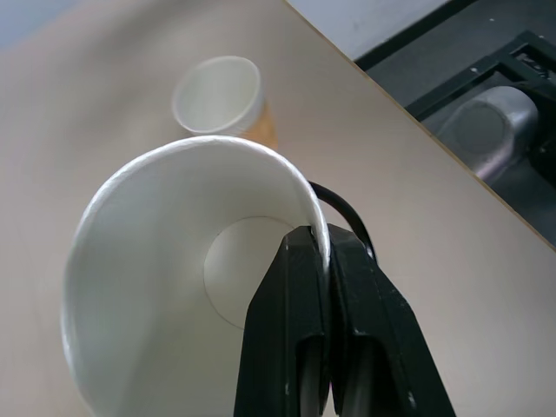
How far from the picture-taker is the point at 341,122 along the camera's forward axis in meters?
0.32

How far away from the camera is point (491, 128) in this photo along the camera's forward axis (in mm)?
397

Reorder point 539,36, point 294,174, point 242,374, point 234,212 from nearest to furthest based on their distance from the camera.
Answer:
point 242,374
point 294,174
point 234,212
point 539,36

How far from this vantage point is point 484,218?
0.855 feet

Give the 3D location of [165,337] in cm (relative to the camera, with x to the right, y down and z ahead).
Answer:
(-3.9, 4.5, 12.0)

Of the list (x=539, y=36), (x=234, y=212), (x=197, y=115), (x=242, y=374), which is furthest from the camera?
(x=539, y=36)

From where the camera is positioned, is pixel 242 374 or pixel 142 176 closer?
pixel 242 374

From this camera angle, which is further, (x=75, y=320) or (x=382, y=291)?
(x=75, y=320)

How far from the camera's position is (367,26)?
1.04m

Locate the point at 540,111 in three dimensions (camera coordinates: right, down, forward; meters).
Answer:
(0.295, -0.111, 0.378)

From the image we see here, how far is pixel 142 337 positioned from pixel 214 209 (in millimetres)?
53

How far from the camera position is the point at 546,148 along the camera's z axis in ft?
1.25

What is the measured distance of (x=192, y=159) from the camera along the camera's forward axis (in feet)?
0.31

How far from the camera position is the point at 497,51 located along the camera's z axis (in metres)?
0.97

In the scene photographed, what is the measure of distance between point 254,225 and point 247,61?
16.3cm

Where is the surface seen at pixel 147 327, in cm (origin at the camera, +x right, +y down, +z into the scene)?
(-4.4, 4.0, 11.5)

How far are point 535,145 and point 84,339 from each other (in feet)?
1.54

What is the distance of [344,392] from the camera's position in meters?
0.07

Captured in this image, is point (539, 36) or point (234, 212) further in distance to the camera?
point (539, 36)

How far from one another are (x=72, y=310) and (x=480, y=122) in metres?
0.45

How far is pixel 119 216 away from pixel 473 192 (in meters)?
0.26

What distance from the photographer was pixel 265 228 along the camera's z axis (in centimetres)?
14.7
